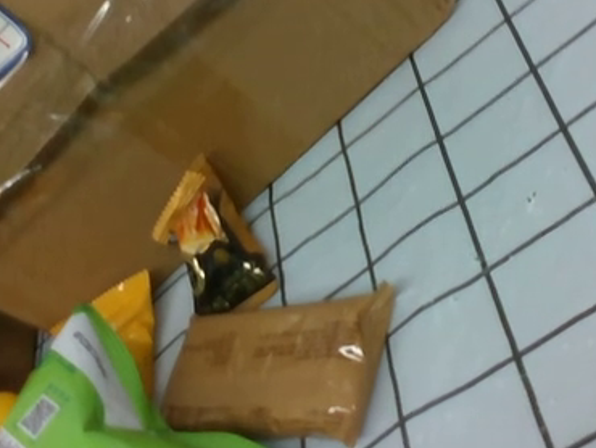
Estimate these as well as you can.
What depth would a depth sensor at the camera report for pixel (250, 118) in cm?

46.3

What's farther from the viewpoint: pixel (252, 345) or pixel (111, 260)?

pixel (111, 260)

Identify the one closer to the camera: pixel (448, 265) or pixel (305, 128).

pixel (448, 265)

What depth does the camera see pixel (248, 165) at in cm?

48.3

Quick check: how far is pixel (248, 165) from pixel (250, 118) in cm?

2.9

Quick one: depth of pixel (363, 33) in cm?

44.9

